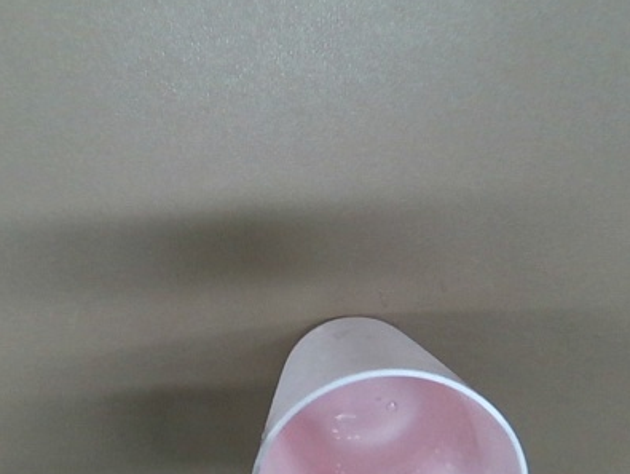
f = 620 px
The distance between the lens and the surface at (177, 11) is 21.7 cm.
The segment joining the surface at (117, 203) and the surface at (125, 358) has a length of 6.1 cm.
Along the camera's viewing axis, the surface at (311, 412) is 23.9 cm out.
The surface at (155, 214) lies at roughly 22.7 cm from the camera.
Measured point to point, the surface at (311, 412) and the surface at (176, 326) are 6.3 cm apart.
